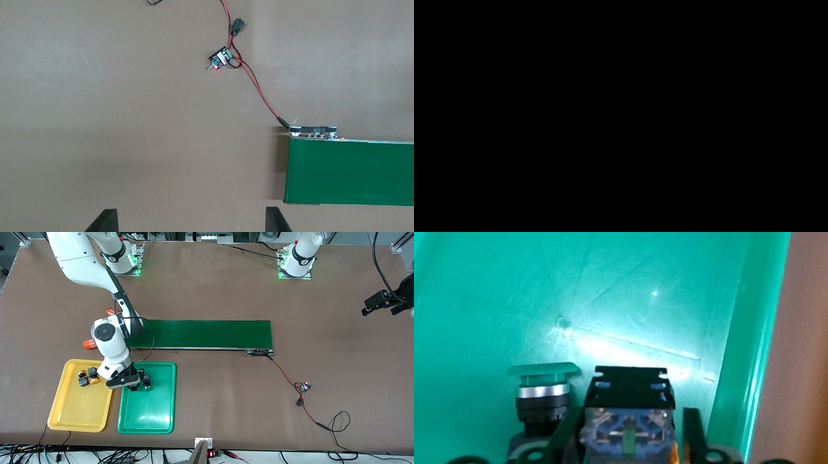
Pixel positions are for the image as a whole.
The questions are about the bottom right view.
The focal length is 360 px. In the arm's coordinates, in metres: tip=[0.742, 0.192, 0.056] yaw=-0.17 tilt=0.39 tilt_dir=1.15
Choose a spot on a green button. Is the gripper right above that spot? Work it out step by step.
Green button: at (629, 400)
Where the gripper would land: (636, 428)
Offset right in the picture ≈ -0.004 m
Offset up in the picture ≈ 0.012 m
Picture right, in the arm's axes = (cos(yaw), sin(yaw)) = (cos(-0.17), sin(-0.17)) = (0.986, -0.169)
Picture up, in the arm's axes = (-sin(yaw), cos(yaw)) = (0.169, 0.986)
Move = offset right × picture right + offset up × picture up = -0.004 × (0.986, -0.169) + 0.012 × (0.169, 0.986) = (-0.002, 0.013) m
Target = tip + move = (0.742, 0.192) + (-0.002, 0.013) = (0.740, 0.205) m
Length of the move = √((-0.002)² + 0.013²) = 0.013 m
Lined up (within 0.02 m)? 0.013 < 0.02, so yes
